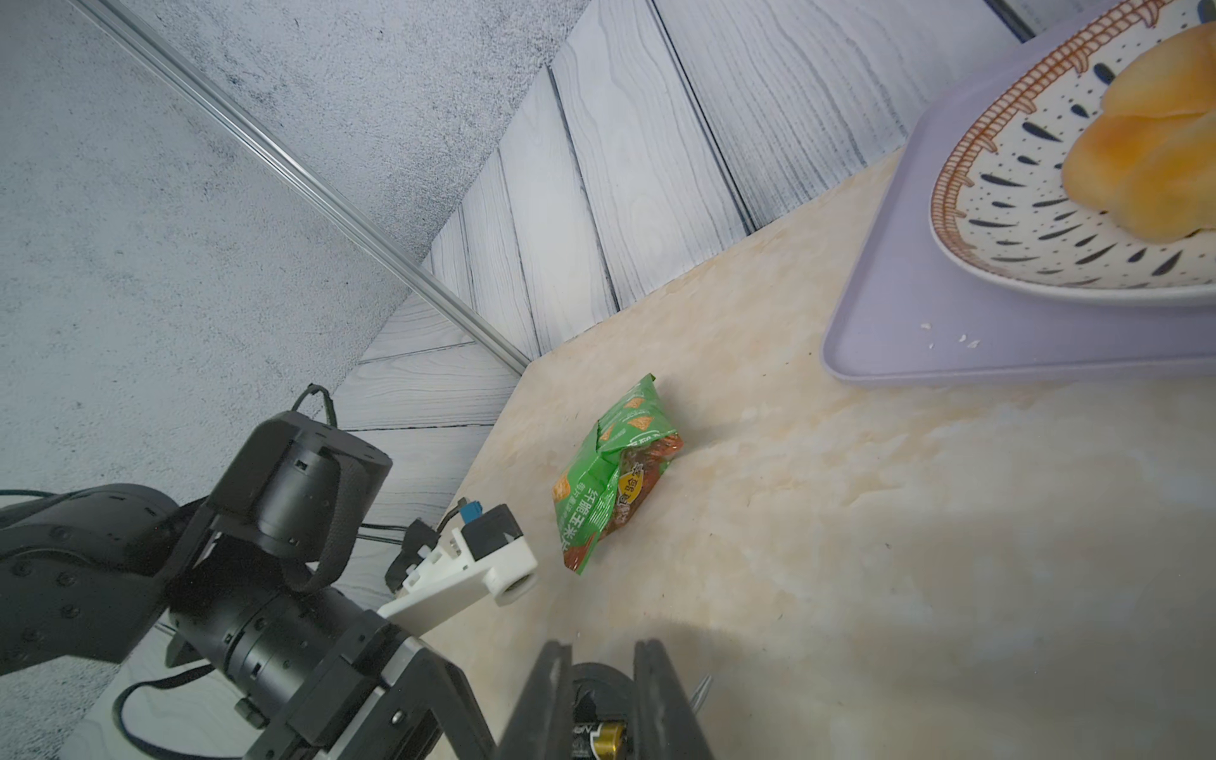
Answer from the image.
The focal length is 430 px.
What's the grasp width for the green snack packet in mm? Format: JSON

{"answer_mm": 58}

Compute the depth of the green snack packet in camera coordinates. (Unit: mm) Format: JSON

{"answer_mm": 273}

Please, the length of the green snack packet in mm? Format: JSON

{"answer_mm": 110}

